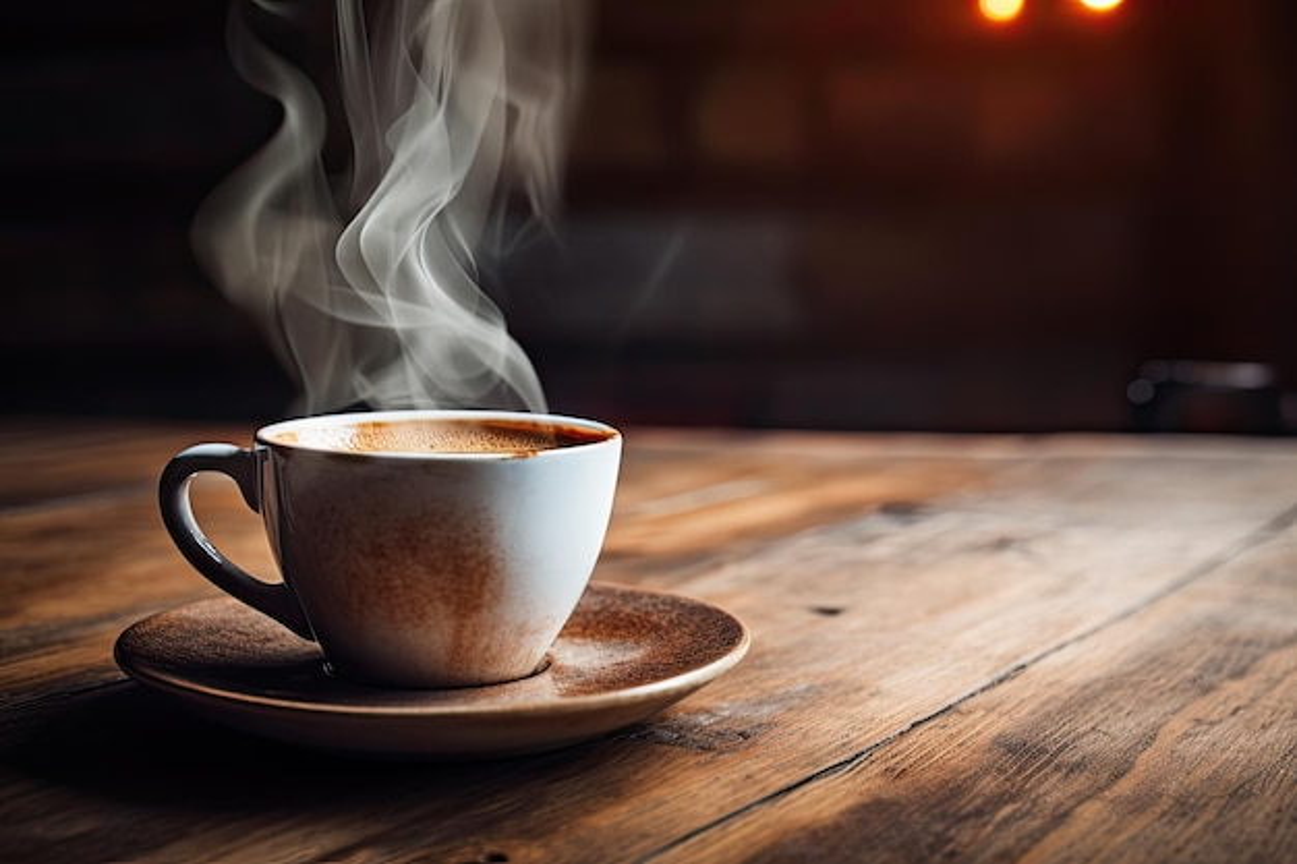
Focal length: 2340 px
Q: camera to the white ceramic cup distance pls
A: 540 mm
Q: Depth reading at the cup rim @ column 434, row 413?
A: 622 mm
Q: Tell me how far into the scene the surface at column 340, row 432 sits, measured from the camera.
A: 604 mm
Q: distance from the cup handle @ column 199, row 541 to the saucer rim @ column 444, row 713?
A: 112 mm
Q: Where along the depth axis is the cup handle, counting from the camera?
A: 581 mm
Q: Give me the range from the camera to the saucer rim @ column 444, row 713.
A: 498 mm
